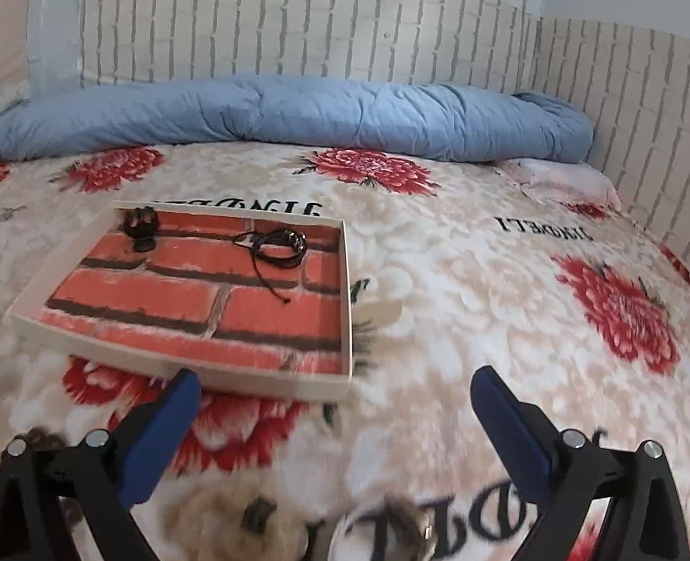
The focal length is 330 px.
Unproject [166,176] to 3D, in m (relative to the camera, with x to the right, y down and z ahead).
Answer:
(-0.335, -0.195, 0.540)

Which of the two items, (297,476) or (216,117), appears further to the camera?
(216,117)

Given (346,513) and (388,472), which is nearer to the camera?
(346,513)

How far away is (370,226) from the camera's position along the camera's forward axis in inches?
18.36

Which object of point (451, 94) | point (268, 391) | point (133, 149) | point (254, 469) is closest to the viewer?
point (254, 469)

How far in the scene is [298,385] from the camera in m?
0.224

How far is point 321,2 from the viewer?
0.841m

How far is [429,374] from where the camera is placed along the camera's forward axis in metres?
0.277

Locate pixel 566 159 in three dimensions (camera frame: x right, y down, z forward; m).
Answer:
(0.659, -0.349, 0.771)

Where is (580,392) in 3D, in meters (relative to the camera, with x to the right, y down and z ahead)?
(0.240, 0.115, 0.262)

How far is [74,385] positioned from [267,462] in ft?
0.586

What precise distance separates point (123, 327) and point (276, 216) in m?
0.228

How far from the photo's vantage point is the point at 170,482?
16.8cm

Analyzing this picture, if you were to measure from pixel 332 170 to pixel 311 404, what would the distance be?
501 millimetres

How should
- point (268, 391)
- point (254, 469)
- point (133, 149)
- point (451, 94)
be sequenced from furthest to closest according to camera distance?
point (451, 94)
point (133, 149)
point (268, 391)
point (254, 469)

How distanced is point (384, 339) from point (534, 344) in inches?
6.59

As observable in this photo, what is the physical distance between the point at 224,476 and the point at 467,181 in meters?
0.739

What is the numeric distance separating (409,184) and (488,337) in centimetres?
39.6

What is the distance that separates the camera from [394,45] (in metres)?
0.974

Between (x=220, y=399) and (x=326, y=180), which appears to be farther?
(x=326, y=180)

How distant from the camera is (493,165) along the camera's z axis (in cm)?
85.0

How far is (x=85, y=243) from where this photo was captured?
32.2 centimetres

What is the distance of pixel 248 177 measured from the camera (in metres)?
0.561
